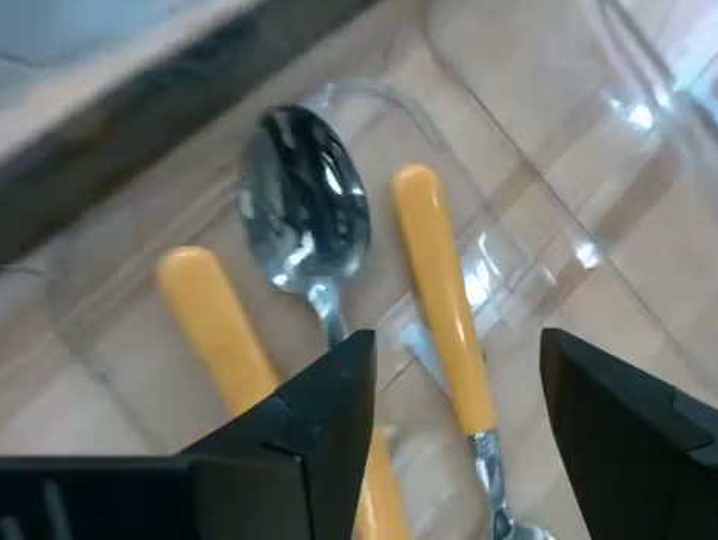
tool tip to the silver-headed spoon at (304, 198), distance please
Approximately 3.1 in.
